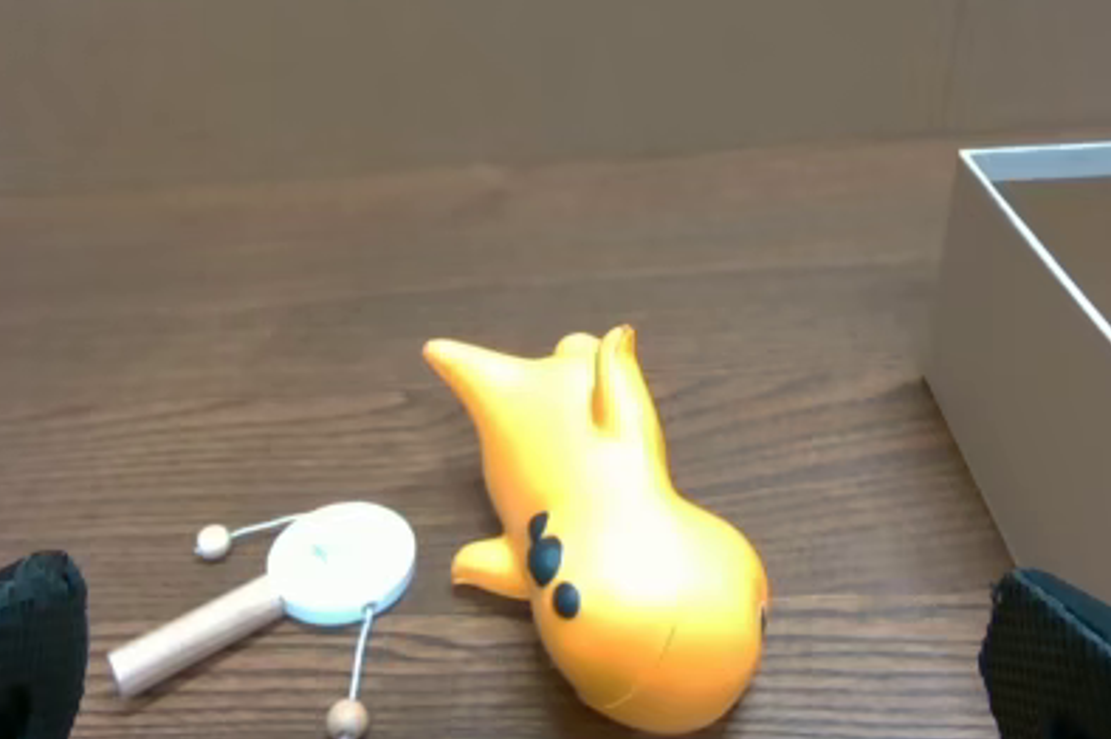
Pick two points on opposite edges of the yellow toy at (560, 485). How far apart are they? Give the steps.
True span ≈ 13.7 cm
Endpoints: (485, 350), (696, 730)
Span in the image = √((696 - 485)² + (730 - 350)²) = 435 px
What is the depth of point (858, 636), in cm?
28.1
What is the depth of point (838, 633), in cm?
28.2
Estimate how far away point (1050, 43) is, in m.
0.57
